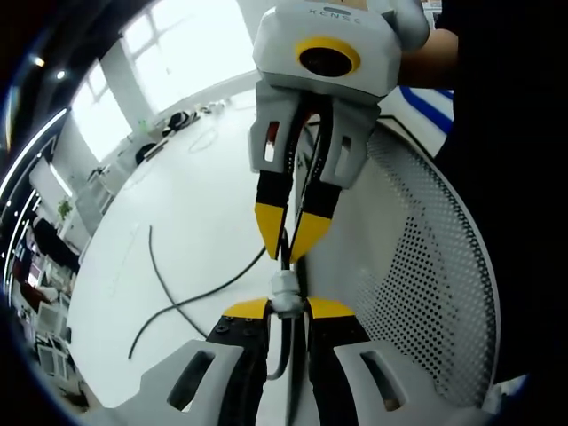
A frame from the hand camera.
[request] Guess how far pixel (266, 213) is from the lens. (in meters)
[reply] 0.127 meters.
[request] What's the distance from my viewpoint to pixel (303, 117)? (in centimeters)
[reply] 11.7 centimeters.
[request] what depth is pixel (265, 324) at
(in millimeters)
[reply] 79 millimeters.
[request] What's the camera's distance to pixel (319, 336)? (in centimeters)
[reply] 6.6 centimeters.
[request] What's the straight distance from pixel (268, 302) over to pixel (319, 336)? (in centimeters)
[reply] 4.8 centimeters.
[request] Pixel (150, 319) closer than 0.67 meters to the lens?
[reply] Yes.
